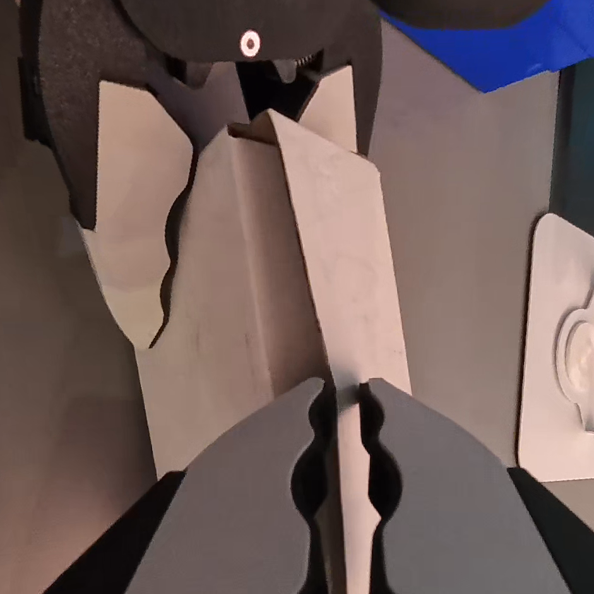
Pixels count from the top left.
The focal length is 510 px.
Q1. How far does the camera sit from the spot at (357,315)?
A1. 6.1 inches.

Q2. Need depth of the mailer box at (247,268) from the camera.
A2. 5.9 inches.

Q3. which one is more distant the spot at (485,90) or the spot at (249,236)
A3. The spot at (485,90).

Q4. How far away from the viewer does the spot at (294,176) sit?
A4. 6.1 inches.

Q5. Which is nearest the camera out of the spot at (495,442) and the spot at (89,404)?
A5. The spot at (89,404).

